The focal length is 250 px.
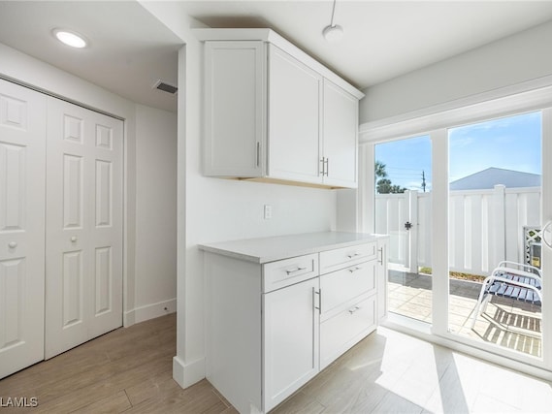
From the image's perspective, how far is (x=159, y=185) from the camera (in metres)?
2.68

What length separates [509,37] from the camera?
1.74 meters

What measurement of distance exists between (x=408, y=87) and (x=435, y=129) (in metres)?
0.45

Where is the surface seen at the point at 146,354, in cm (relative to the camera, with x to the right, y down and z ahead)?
(-101, 115, 196)

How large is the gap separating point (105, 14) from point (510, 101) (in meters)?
2.66

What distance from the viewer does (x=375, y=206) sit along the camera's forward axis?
8.49 ft

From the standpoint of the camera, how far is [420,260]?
2.30 m

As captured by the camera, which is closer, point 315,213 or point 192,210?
point 192,210

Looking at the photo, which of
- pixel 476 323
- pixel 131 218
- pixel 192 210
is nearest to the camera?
pixel 192 210

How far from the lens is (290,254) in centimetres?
141

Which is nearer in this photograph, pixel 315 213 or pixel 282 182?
pixel 282 182

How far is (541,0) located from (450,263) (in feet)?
6.00

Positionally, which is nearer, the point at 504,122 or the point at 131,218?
the point at 504,122

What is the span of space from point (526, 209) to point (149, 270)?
10.8 feet

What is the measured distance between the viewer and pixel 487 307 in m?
1.98

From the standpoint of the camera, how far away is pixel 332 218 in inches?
107

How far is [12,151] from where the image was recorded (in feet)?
5.62

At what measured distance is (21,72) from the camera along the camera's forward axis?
1.72 metres

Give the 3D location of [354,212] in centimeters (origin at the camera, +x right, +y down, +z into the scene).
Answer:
(83, 6, 260)

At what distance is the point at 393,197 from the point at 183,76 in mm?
2090

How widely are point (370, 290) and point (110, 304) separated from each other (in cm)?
233

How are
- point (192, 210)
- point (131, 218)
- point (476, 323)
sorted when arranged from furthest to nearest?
point (131, 218)
point (476, 323)
point (192, 210)

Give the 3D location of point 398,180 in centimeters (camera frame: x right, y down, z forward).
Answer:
(120, -26, 242)
